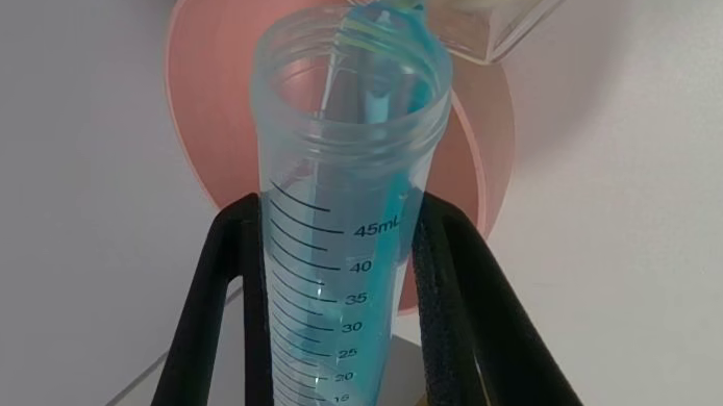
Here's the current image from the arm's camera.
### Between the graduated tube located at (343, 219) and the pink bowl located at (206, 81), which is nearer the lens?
The graduated tube is in front.

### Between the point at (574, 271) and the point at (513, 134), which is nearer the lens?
The point at (513, 134) is in front.

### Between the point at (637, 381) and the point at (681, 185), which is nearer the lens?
The point at (681, 185) is in front.

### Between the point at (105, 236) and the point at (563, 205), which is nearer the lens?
The point at (563, 205) is in front.

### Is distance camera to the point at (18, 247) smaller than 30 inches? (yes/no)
yes

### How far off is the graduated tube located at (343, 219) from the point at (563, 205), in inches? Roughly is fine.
8 inches or so.

